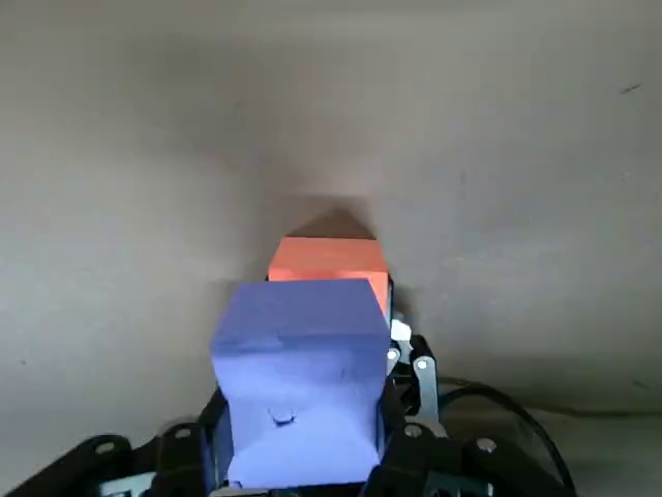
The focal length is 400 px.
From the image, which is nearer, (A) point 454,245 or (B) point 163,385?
(A) point 454,245

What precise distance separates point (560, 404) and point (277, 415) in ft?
0.828

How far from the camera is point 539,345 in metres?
0.282

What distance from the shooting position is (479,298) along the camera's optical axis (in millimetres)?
272

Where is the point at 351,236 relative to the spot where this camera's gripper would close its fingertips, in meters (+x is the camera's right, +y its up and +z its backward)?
(0.021, 0.064, -0.106)

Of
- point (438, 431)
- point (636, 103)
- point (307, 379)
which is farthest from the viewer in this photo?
point (636, 103)

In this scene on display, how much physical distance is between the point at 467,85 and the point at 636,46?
9.4 cm

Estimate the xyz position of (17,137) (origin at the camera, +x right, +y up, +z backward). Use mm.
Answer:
(-196, 70, -247)

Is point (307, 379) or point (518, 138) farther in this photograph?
point (518, 138)

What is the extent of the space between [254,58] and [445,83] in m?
0.111

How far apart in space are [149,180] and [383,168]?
148 mm

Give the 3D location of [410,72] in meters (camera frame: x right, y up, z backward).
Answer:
(0.045, 0.102, -0.230)

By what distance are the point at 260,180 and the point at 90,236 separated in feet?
0.401

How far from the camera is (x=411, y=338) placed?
237 millimetres

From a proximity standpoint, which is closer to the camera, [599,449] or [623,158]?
[623,158]

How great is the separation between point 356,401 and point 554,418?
0.785ft

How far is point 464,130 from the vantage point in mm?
239

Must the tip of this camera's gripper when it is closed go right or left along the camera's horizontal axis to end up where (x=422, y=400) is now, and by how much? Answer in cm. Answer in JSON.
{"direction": "right", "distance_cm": 5.6}

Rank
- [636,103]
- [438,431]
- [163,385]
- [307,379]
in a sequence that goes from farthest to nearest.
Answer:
[163,385]
[636,103]
[307,379]
[438,431]

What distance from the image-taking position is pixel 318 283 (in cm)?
17.4

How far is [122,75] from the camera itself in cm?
23.4

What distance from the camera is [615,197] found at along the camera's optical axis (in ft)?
0.816

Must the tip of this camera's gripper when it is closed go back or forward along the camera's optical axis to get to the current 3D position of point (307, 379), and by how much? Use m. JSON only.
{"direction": "back", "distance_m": 0.019}

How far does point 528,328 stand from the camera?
0.278m

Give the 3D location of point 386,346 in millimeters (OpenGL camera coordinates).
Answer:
(18, -32, -135)

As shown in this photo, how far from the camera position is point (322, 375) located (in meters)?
0.136

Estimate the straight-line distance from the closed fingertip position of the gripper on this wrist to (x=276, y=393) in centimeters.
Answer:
2.2
